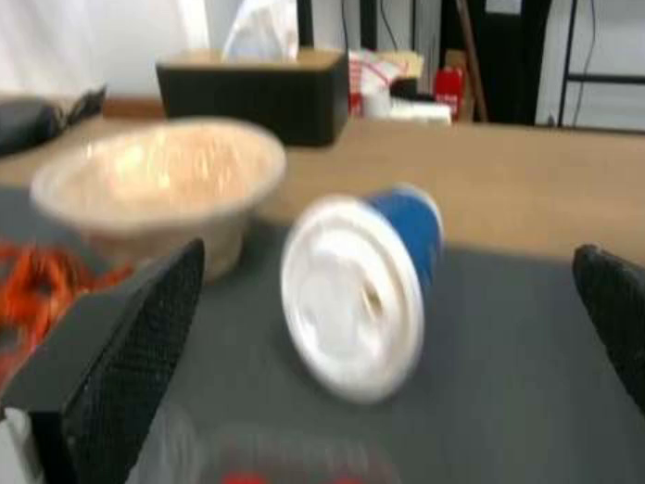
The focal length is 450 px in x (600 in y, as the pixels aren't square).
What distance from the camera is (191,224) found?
0.316 meters

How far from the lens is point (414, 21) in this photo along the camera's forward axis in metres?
1.518

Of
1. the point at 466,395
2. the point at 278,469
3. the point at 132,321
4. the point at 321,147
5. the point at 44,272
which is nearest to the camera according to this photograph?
the point at 132,321

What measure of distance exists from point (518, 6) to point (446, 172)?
205.1 centimetres

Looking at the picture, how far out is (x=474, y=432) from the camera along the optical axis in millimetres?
253

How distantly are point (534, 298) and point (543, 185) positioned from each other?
0.521 ft

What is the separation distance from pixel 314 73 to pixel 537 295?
0.313 metres

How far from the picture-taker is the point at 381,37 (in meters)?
1.511

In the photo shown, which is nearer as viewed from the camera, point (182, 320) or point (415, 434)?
point (182, 320)

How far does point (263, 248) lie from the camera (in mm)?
410

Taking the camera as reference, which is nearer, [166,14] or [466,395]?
[466,395]

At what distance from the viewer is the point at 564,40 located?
7.044ft

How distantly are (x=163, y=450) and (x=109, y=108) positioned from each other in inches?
22.72

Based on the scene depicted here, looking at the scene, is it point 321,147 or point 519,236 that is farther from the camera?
point 321,147

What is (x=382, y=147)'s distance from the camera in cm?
55.2

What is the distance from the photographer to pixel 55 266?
363 mm

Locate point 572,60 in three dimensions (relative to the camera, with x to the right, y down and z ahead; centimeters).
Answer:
(125.8, -68.4, 215.9)

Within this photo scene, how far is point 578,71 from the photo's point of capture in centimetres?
216.2

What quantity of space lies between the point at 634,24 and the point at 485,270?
2255 mm

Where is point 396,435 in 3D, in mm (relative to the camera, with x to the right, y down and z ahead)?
(43, 84, 257)

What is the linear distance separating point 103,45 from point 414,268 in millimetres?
625

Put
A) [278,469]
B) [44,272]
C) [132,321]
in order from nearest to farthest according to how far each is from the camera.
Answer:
1. [132,321]
2. [278,469]
3. [44,272]

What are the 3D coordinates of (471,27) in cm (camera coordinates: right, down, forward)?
(78.4, -84.5, 229.0)
